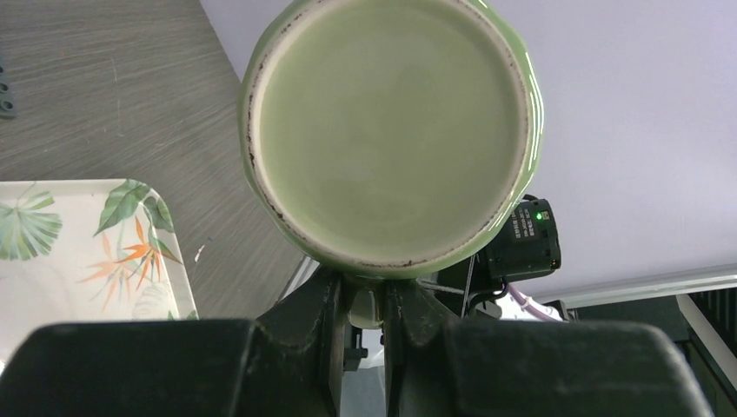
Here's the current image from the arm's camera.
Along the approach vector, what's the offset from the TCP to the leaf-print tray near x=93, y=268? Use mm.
approx. 105 mm

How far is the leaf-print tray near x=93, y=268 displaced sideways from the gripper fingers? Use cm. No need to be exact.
left by 26 cm

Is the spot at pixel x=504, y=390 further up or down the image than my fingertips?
down

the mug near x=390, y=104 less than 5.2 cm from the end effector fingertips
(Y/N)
N

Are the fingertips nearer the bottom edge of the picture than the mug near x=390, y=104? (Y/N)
Y

